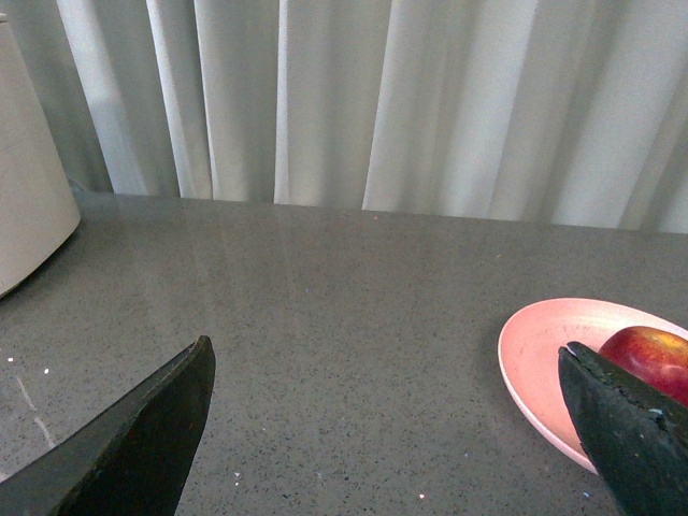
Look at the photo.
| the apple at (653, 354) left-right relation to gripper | right |
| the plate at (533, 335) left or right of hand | right |
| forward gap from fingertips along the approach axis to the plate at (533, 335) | 10.9 in |
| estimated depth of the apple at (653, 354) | 13.5 in |
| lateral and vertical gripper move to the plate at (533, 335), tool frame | 7.6 in right / 8.8 in down |
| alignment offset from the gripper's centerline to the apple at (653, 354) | 9.5 in right / 6.5 in down |
